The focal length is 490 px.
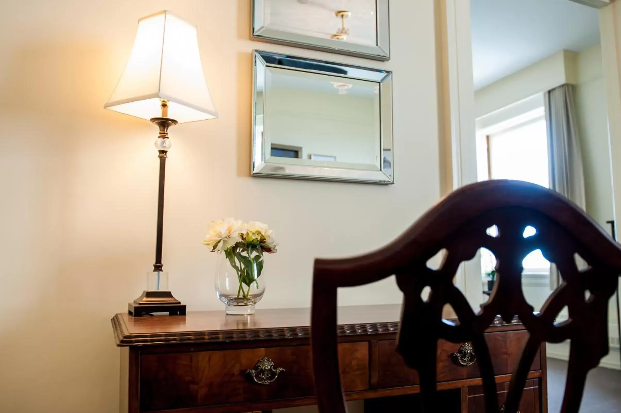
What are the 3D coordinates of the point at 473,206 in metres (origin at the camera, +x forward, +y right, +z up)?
(0.61, 0.21, 0.00)

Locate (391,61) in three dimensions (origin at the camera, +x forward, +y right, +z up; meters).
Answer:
(2.03, 0.33, 0.60)

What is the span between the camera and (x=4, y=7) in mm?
1540

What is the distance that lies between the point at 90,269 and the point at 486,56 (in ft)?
14.4

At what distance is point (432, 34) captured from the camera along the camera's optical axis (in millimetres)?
2113

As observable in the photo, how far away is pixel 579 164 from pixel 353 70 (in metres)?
3.56

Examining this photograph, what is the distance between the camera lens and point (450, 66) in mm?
2084

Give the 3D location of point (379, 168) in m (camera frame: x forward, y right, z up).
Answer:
(1.94, 0.27, 0.15)

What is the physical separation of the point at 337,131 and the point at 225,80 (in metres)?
0.45

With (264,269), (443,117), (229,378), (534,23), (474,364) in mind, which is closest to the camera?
(229,378)

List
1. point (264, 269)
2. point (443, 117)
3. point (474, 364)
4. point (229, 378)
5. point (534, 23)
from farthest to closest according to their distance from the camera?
1. point (534, 23)
2. point (443, 117)
3. point (264, 269)
4. point (474, 364)
5. point (229, 378)

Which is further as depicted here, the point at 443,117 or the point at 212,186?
the point at 443,117

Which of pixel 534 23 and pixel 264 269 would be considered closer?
pixel 264 269

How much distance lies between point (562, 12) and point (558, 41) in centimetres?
65

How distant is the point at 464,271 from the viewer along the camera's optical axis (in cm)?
201

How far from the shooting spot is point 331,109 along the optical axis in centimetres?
188

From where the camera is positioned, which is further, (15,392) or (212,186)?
(212,186)

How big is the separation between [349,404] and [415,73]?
53.0 inches

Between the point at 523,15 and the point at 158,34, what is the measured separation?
11.4ft

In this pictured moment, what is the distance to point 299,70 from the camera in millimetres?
1856

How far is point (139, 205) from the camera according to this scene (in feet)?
5.30

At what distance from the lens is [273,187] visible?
179cm

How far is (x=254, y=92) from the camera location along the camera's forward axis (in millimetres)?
1768
